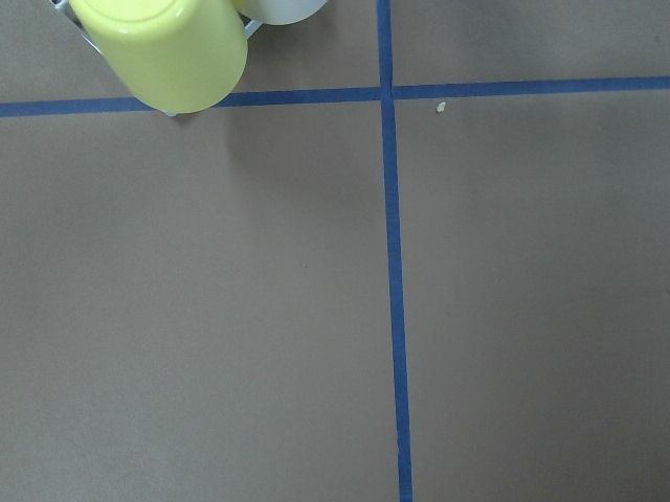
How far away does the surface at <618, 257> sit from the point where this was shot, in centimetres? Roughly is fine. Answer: ~36 cm
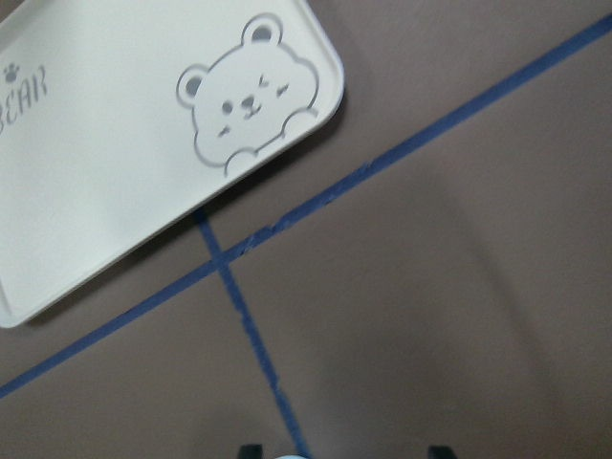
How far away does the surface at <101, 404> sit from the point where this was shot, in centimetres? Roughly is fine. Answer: ~37 cm
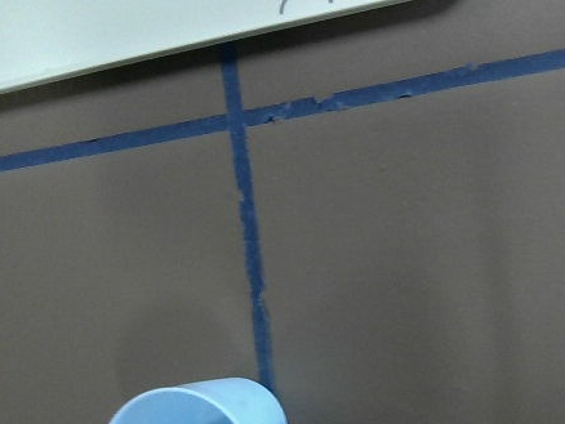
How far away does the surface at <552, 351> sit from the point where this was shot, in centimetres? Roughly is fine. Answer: ~30 cm
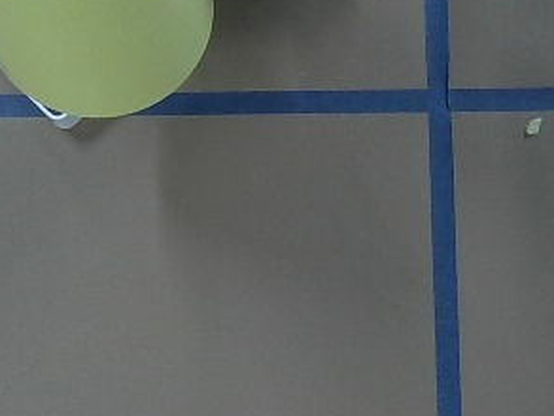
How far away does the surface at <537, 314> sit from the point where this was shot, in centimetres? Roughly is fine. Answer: ~36 cm
